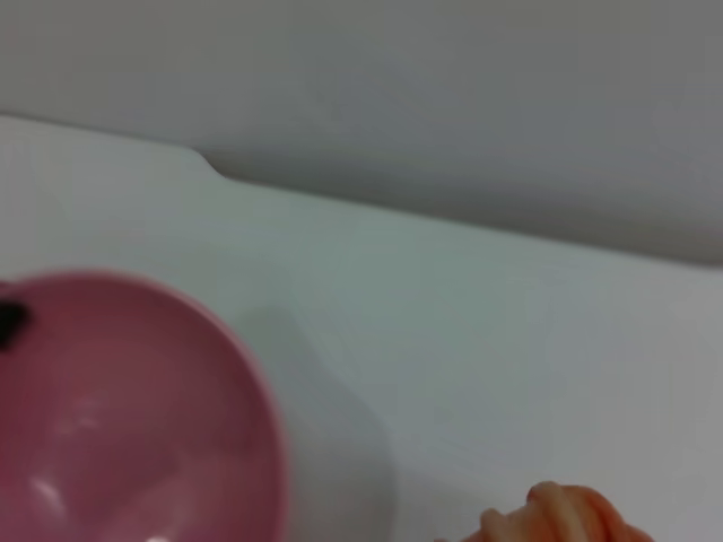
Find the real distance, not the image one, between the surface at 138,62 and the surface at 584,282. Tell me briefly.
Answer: It's about 318 mm.
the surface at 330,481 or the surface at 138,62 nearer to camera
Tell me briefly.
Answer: The surface at 330,481 is nearer.
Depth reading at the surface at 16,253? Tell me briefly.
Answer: Close to 449 mm.
